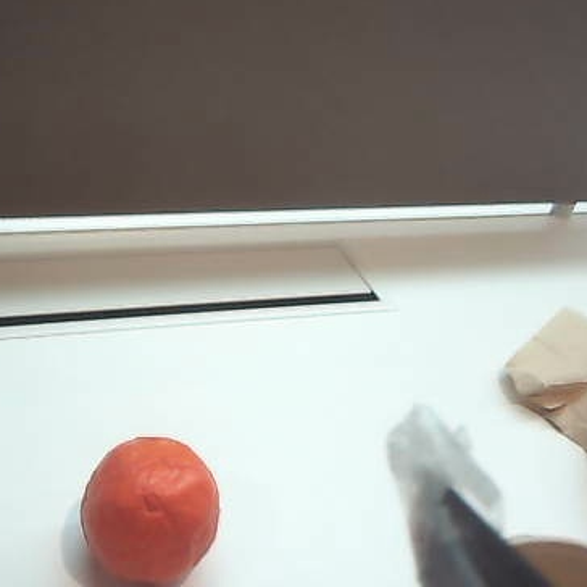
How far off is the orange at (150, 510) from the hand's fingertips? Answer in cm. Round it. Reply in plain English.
The Euclidean distance from the gripper fingertips to the orange at (150, 510) is 30 cm.

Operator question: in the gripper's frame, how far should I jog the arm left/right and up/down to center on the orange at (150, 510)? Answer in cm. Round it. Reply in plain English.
Aligning the claw with the orange at (150, 510) in the gripper's own frame takes 1 cm to the left and 24 cm down.

